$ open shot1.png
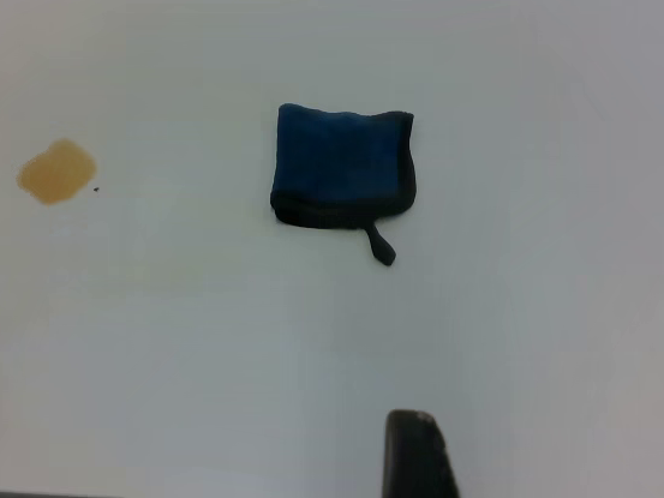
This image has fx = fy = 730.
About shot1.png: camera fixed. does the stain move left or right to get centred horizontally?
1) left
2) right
2)
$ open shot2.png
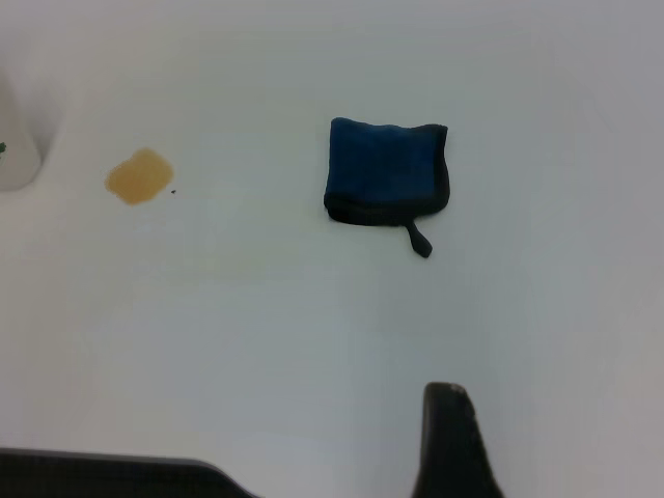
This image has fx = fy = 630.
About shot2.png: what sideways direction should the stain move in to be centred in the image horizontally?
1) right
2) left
1)
